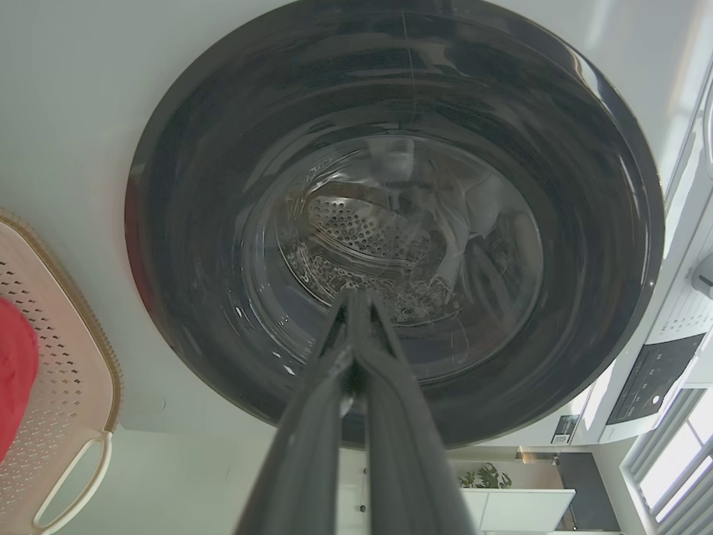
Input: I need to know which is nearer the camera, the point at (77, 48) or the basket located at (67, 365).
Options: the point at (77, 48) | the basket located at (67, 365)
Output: the point at (77, 48)
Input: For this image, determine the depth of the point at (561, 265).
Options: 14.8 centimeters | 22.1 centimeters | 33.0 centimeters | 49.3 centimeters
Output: 33.0 centimeters
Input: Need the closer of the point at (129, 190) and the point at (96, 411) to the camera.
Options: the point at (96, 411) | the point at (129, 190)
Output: the point at (129, 190)
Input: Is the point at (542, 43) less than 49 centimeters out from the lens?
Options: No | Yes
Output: Yes
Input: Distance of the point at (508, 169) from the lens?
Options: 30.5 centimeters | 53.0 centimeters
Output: 30.5 centimeters
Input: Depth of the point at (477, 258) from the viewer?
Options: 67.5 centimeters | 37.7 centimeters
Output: 37.7 centimeters
